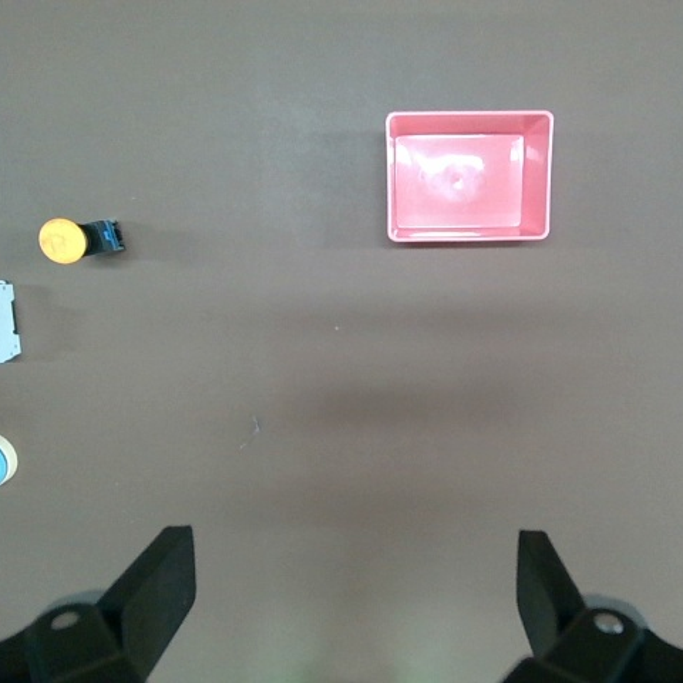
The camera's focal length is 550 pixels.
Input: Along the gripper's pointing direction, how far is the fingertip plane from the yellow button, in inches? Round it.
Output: 13
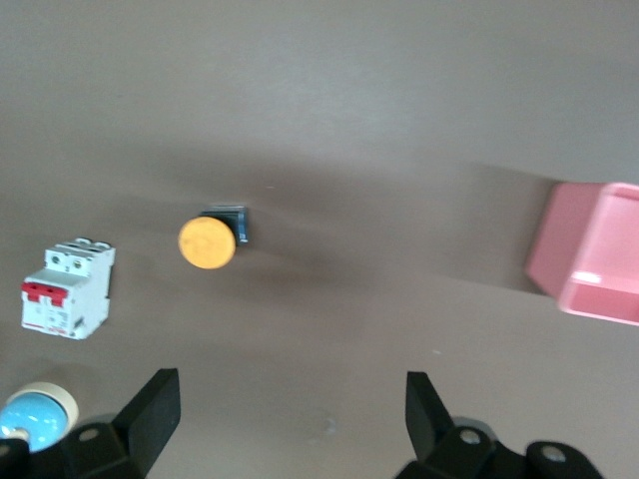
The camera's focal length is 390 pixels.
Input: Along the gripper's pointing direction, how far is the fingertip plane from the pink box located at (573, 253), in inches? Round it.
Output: 6
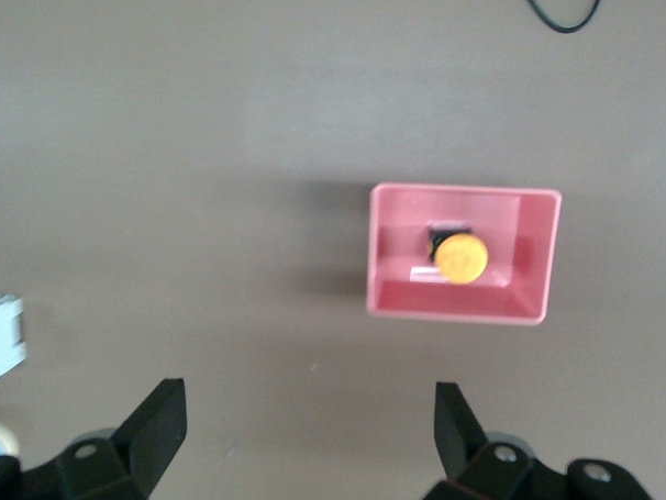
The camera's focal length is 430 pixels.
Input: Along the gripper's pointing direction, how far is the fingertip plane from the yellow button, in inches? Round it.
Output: 7
